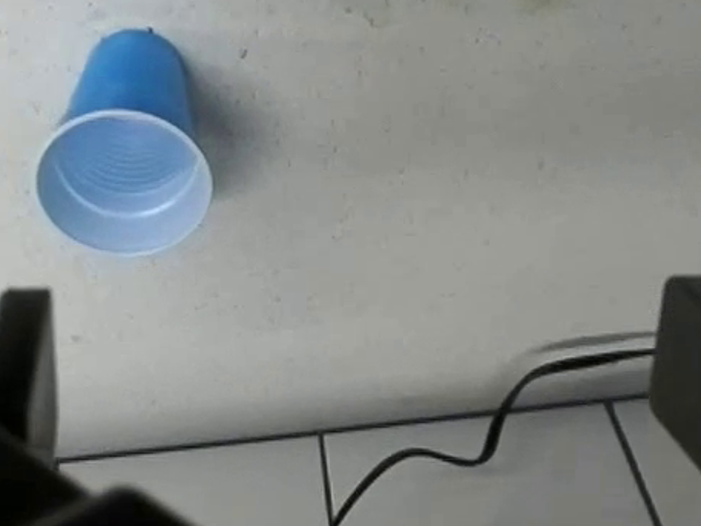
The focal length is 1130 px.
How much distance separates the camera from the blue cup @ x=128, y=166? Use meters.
0.581 meters.
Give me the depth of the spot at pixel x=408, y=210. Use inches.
28.1 inches.
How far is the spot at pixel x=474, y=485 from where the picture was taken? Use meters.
0.795 meters.
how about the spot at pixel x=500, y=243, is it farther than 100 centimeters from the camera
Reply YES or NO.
NO.
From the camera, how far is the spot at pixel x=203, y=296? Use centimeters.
74.4 centimeters.
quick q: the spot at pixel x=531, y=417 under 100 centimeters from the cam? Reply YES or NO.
YES.
